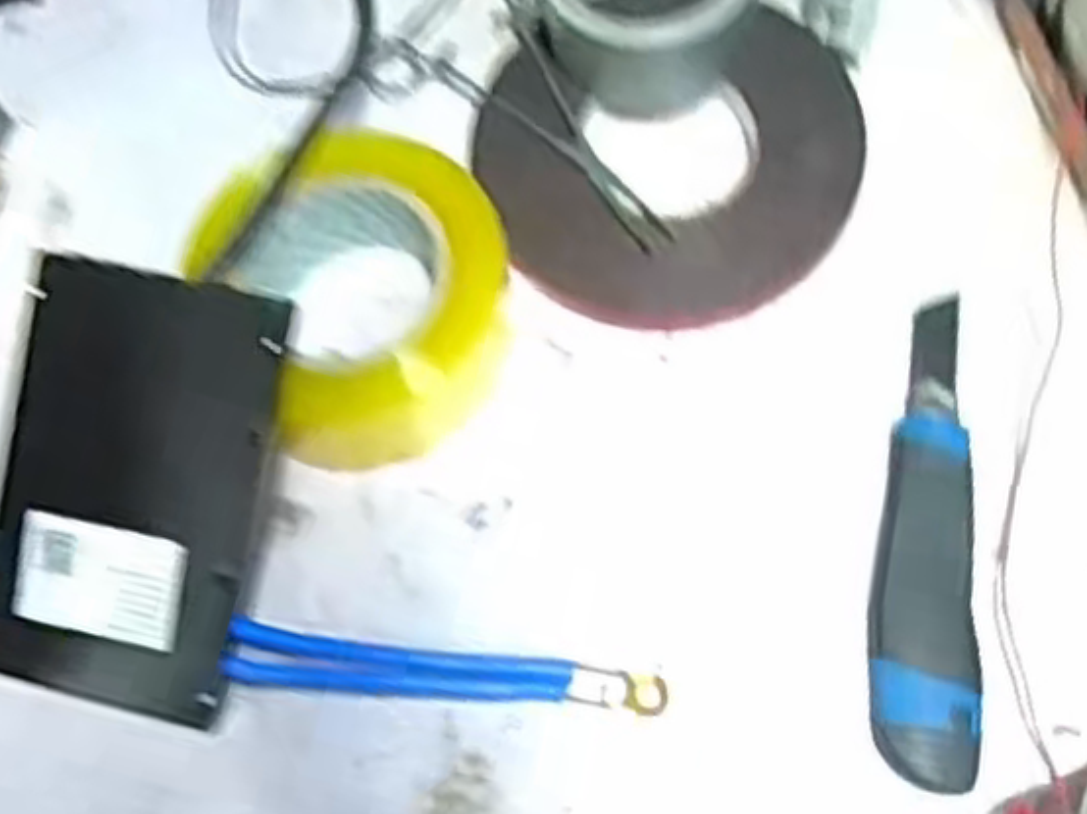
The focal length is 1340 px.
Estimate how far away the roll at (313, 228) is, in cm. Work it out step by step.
Endpoints: (267, 160), (433, 450)
Physical size ≈ 13.6 cm
Apparent size = sqrt((433 - 267)^2 + (450 - 160)^2) = 334 px
Depth = focal length * physical size / apparent size = 1340 * 13.6 / 334 = 54.6 cm
